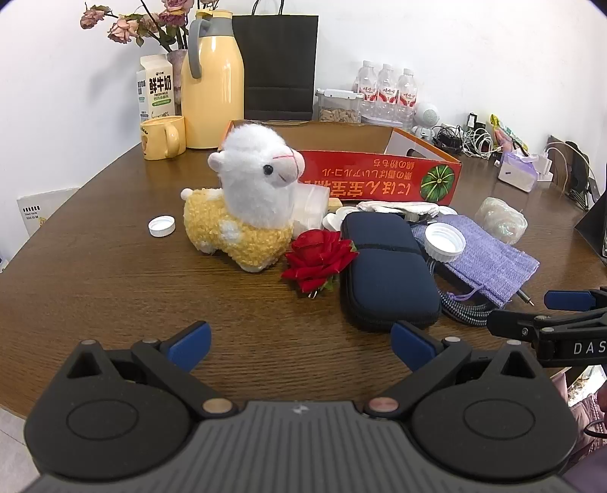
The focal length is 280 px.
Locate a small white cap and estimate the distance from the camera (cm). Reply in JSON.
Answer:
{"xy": [161, 225], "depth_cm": 27.8}

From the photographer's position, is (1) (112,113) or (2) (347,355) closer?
(2) (347,355)

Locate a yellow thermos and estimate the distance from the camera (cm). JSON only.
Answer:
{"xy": [213, 79], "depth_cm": 46.3}

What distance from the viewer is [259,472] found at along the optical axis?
1.56 inches

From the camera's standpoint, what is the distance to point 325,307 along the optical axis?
21.5 centimetres

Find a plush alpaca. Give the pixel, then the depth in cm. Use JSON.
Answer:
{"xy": [246, 201], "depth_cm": 19.5}

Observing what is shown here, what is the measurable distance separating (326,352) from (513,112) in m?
1.136

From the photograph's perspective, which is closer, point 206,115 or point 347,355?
point 347,355

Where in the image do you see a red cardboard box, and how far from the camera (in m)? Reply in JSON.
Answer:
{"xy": [380, 178], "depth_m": 0.340}

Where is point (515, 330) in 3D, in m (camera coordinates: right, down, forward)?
(0.138, 0.050, 0.141)

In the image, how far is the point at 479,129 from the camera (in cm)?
73.8

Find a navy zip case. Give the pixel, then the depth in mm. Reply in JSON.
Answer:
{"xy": [383, 266], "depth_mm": 217}

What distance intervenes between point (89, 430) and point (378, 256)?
0.715ft

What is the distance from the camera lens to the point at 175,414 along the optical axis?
0.052 meters

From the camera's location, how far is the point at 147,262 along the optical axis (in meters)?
0.243

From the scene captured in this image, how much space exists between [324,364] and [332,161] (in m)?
0.228

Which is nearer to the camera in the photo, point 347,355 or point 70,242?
point 347,355

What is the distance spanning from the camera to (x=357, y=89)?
69.4cm

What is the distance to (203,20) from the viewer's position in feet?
1.231

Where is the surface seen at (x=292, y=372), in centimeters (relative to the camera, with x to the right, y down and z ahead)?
(-0.6, 7.5, 16.9)

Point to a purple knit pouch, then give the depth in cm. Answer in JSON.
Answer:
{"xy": [490, 261], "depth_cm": 23.2}

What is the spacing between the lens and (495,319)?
16.0 centimetres

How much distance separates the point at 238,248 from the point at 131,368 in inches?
5.72
